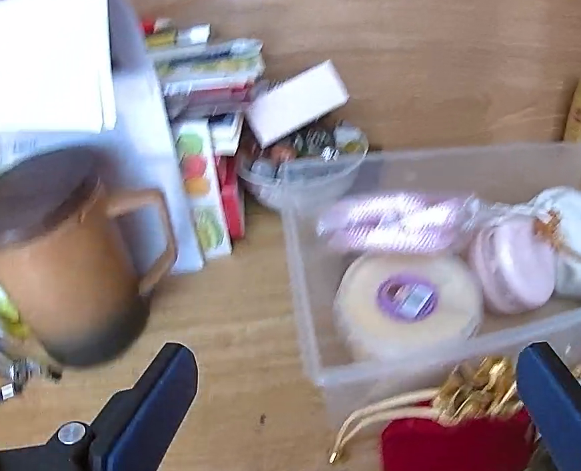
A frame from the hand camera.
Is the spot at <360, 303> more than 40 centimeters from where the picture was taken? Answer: no
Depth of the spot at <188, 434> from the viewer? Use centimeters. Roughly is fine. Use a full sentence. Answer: In camera coordinates, the spot at <188, 434> has a depth of 20 centimeters.
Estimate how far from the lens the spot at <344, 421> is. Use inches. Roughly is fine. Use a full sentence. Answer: The spot at <344, 421> lies at roughly 7 inches from the camera.
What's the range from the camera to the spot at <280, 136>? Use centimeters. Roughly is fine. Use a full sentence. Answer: The spot at <280, 136> sits 29 centimeters from the camera.
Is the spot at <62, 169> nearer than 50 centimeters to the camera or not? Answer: yes
